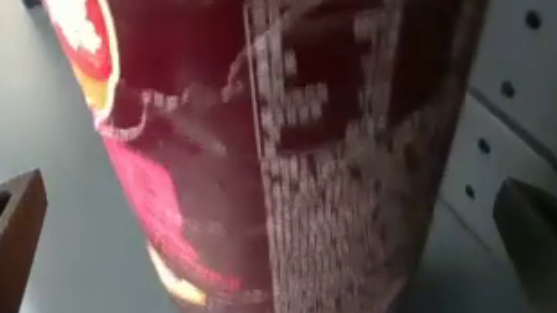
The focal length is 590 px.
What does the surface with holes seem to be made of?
It seems to be made of painted metal.
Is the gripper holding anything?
It doesn't appear to be holding anything yet, as its open jaws are on either side of a dark red container.
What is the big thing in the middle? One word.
Container
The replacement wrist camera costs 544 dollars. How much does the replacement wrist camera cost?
The replacement wrist camera costs 544 dollars.
In this image, which is closer: the spot at pixel column 274, row 292 or the can located at column 288, row 139?
the can located at column 288, row 139
